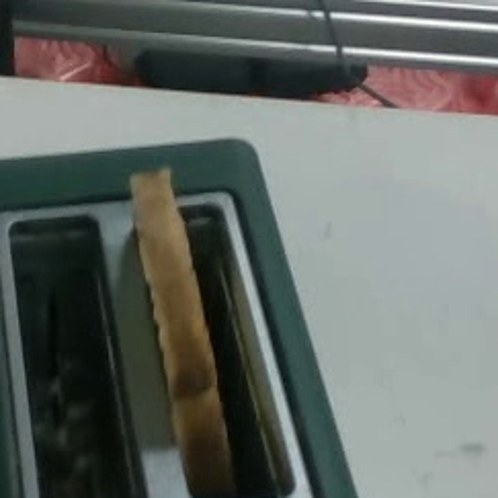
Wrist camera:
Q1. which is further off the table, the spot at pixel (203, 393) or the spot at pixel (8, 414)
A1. The spot at pixel (203, 393) is higher.

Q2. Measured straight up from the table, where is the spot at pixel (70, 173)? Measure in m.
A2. It's 0.163 meters up.

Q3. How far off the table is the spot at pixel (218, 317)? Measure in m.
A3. It's 0.137 meters up.

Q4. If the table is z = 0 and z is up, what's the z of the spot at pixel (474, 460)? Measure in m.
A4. Its height is 0.000 meters.

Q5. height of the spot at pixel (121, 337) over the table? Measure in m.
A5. It's 0.157 meters up.

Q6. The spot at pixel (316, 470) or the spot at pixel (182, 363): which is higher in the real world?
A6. The spot at pixel (182, 363) is higher.

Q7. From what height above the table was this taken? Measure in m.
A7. It's 0.505 meters up.

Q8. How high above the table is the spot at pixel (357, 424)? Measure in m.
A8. It's 0.000 meters up.

